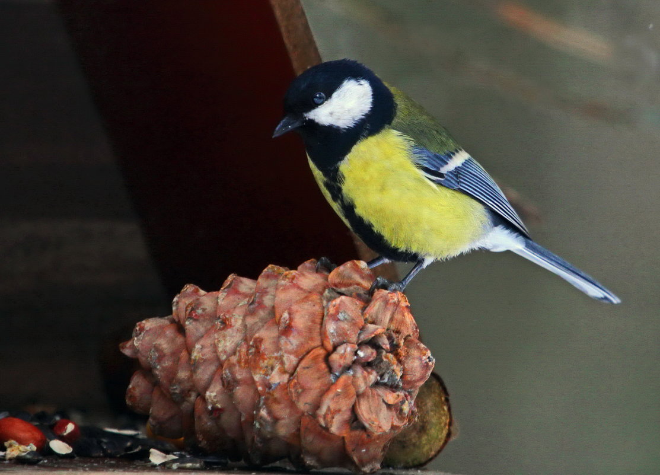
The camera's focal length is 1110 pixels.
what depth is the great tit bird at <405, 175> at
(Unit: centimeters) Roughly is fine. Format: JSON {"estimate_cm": 36}
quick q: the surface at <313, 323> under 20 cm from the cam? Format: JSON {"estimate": false}
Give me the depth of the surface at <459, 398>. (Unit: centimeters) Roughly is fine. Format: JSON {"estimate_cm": 53}
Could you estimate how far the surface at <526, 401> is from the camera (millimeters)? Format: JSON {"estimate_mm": 537}
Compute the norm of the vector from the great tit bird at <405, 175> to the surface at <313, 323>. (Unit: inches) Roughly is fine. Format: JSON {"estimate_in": 4}
